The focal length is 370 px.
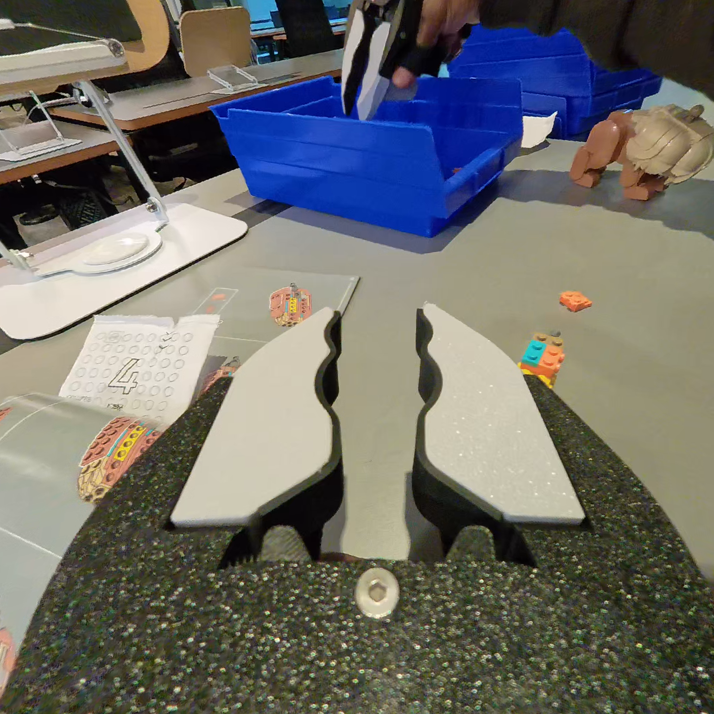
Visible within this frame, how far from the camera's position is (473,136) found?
1.442ft

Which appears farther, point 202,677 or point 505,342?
point 505,342

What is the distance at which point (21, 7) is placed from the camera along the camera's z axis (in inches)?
12.13

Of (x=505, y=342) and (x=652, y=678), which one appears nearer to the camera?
(x=652, y=678)

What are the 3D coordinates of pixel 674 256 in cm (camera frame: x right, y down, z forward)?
(27.0, -8.7, 29.3)

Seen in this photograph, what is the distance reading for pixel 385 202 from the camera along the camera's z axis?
0.356m

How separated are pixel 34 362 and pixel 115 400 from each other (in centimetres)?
11.0

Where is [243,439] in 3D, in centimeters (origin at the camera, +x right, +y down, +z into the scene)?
(-2.3, 1.6, 8.0)

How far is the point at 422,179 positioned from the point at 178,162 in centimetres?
192.9

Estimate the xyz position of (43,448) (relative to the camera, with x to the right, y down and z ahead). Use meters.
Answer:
(-0.135, 0.038, 0.175)

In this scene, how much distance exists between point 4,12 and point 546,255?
0.487 m

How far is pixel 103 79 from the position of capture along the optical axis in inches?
71.47

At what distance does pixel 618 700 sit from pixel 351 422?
17.8 cm

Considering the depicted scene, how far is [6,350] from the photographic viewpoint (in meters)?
0.303

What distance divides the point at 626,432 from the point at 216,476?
206 millimetres

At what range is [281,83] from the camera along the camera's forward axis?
165.6 centimetres

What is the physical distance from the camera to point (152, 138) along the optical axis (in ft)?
5.494

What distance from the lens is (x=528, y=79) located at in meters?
0.543

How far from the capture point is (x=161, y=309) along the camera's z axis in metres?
0.322

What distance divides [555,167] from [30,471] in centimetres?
57.3
